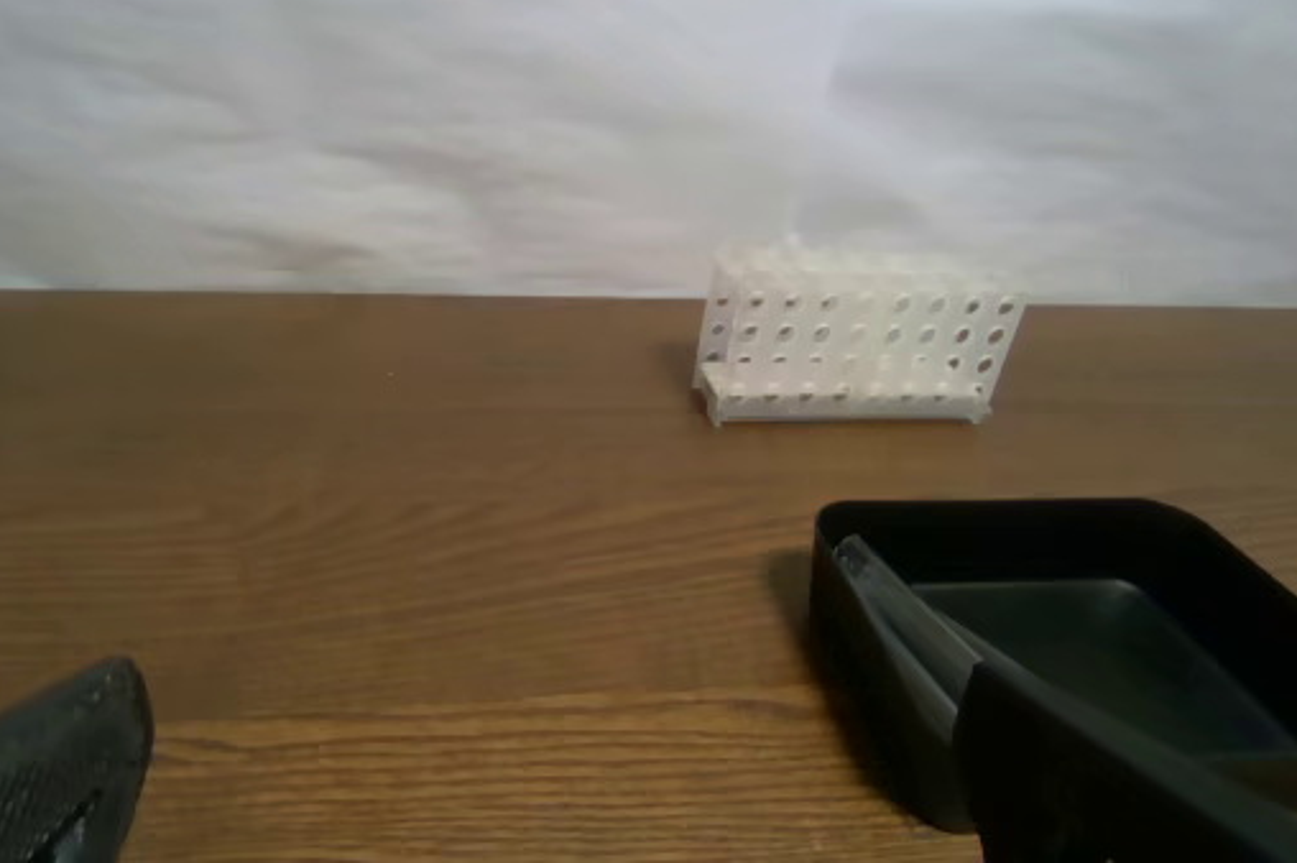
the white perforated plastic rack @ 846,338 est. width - 10 cm
